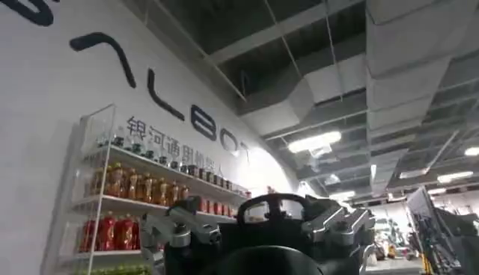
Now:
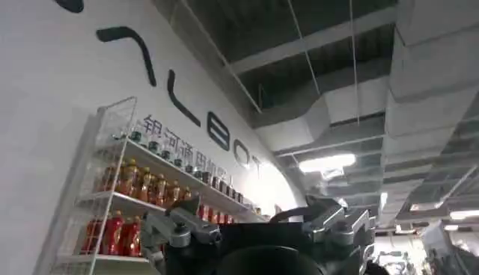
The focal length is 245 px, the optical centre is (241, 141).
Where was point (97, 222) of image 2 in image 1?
[91, 223]
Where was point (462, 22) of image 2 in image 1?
out of view
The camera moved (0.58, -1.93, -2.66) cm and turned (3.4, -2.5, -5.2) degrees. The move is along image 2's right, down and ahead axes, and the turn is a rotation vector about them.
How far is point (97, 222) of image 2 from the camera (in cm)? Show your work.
Match in image 1: (91, 223)
Lens distortion: small
Without the rotation = (91, 223) rotated by (-3.4, 2.5, 5.2) degrees = (95, 224)
Shift in x = 95 - 97 = -2 px, too small to triangulate
Depth by eye ≈ 135.1 cm
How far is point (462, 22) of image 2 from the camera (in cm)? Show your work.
Match in image 1: out of view, so can't triangulate
Depth by eye ≈ 240.4 cm
